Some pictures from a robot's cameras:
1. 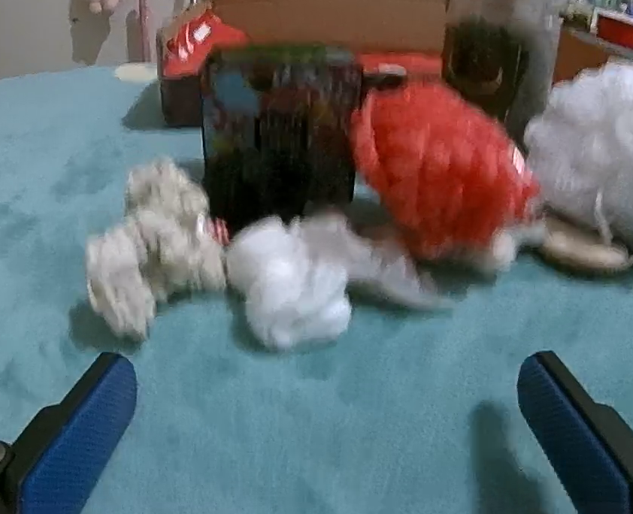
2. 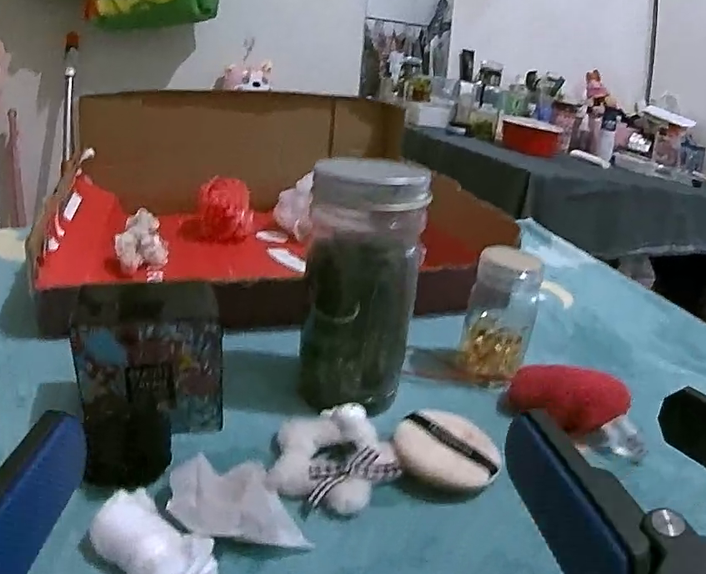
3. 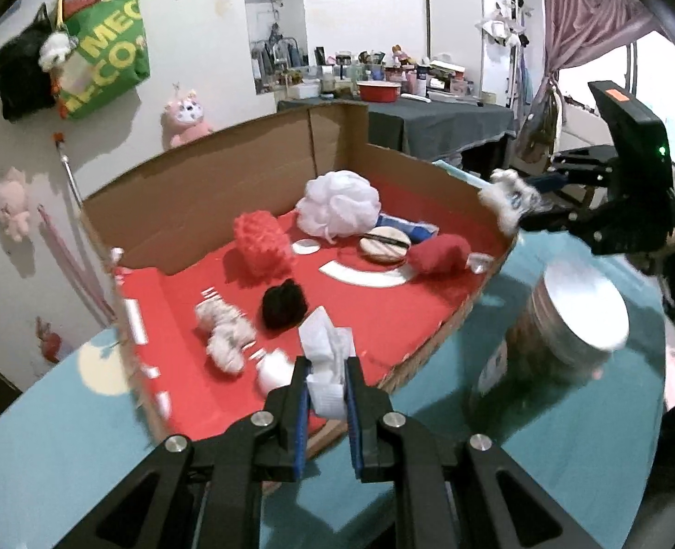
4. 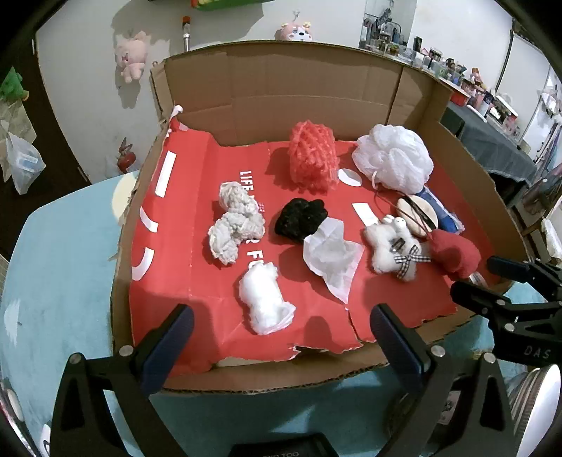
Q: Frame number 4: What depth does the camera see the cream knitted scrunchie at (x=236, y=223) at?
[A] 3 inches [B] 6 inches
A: B
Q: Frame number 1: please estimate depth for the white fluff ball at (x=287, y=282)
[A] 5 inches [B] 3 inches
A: A
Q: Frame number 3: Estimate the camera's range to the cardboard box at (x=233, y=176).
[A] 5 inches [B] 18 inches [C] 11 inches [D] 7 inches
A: C
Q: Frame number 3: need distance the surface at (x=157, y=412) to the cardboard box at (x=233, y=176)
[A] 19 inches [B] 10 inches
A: B
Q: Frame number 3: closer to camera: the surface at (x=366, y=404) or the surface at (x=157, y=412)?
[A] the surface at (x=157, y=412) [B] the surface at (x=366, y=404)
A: B
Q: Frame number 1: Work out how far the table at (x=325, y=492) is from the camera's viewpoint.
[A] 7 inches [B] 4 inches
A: B
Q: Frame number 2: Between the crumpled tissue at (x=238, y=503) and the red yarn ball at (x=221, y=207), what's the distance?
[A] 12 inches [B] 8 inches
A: A
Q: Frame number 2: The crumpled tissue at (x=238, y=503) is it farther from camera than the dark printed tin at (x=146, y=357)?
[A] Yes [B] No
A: B
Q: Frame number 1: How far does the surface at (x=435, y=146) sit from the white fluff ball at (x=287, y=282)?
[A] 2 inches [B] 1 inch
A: A
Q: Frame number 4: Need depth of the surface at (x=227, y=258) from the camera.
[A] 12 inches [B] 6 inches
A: B
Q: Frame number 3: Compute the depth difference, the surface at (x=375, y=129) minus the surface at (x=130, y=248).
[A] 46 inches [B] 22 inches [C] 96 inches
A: B
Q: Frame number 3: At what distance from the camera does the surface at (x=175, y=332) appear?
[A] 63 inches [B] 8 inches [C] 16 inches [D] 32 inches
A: B
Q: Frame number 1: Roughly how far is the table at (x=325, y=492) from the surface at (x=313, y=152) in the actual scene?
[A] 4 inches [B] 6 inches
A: B
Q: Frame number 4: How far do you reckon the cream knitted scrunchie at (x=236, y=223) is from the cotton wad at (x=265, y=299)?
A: 2 inches.
